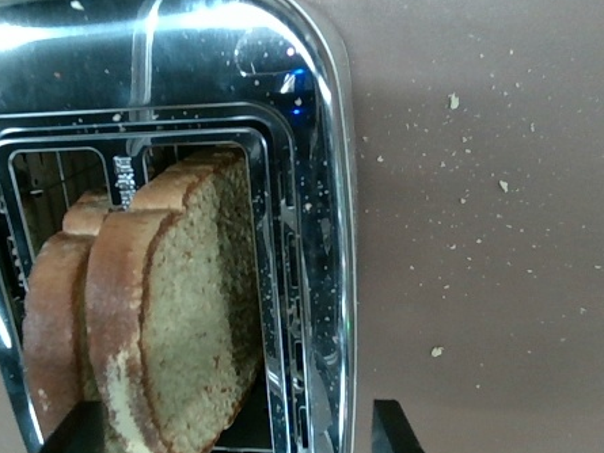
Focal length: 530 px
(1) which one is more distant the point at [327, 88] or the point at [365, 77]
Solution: point at [365, 77]
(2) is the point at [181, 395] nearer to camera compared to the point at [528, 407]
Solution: Yep.
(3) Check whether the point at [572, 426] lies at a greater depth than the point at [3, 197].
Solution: Yep.
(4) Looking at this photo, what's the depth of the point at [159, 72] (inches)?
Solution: 6.5
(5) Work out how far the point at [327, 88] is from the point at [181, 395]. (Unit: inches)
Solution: 4.4
